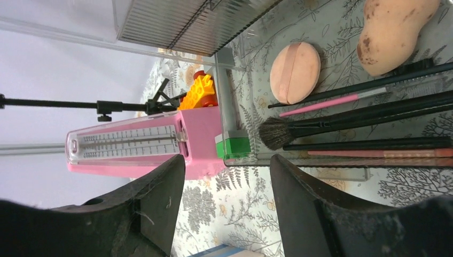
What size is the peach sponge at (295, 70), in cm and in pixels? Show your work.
Actual span ≈ 5.8 cm
Edges: (288, 104), (301, 42)
Span in the image = √((301 − 288)² + (104 − 42)²) = 63 px
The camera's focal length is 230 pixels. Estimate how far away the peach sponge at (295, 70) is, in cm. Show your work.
Depth = focal length × actual span ÷ span in the image = 230 × 5.8 ÷ 63 = 21.2 cm
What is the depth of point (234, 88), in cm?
33.0
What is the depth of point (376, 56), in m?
0.147
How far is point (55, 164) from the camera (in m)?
0.824
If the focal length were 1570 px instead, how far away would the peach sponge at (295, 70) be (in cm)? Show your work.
Depth = focal length × actual span ÷ span in the image = 1570 × 5.8 ÷ 63 = 144.5 cm
